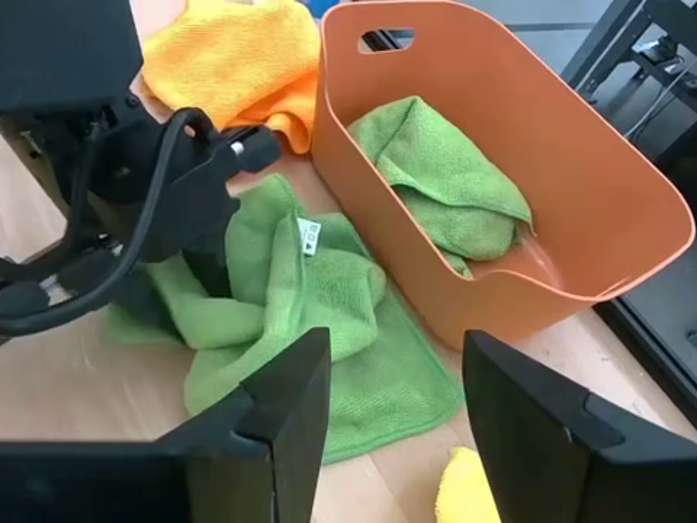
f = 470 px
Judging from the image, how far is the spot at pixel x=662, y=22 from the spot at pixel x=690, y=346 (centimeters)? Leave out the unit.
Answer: 142.5
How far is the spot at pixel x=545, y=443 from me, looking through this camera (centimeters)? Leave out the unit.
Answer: 6.9
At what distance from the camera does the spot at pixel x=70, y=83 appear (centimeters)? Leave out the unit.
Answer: 15.0
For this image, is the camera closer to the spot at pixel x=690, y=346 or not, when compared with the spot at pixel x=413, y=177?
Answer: no
